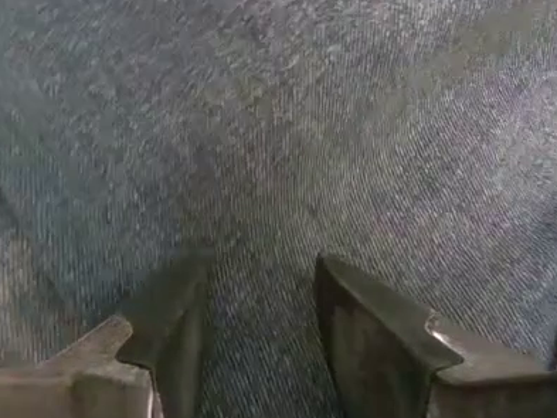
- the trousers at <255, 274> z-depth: 109 millimeters
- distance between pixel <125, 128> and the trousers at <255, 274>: 47 millimeters
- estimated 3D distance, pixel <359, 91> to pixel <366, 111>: 6 millimeters
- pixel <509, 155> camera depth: 136 millimeters
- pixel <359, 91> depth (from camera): 129 millimeters
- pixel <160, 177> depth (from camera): 106 millimeters
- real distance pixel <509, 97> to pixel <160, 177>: 104 millimeters
